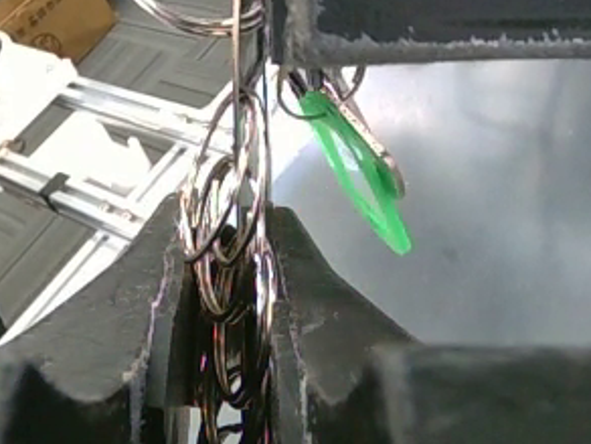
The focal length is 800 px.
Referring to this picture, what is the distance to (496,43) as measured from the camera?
0.085 m

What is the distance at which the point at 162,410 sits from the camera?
81mm

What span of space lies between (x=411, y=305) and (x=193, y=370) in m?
0.481

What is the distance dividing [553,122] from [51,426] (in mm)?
653

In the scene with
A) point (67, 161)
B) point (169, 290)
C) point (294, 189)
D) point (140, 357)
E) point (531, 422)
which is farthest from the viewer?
point (67, 161)

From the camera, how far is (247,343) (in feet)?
0.398

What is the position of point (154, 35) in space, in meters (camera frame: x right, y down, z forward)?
(-0.431, -0.569, 2.360)

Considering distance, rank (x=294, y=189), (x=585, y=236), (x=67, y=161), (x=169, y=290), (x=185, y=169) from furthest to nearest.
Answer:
(x=67, y=161), (x=185, y=169), (x=294, y=189), (x=585, y=236), (x=169, y=290)

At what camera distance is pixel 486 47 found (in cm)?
8.4

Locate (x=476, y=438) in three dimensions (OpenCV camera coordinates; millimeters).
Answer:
(7, 9, 34)

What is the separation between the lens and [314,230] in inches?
25.84

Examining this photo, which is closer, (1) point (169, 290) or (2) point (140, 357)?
(2) point (140, 357)

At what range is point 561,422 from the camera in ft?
0.113

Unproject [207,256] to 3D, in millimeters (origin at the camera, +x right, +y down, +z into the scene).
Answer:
(-14, 5, 123)

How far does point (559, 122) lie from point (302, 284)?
0.596 meters

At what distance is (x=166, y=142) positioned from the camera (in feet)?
2.563

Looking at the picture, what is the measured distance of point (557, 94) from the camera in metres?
0.670

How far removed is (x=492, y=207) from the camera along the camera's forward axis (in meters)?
0.618

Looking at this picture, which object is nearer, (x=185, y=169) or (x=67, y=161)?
(x=185, y=169)

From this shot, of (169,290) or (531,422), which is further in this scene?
(169,290)

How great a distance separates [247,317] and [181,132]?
64.5 cm

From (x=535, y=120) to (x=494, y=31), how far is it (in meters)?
0.606
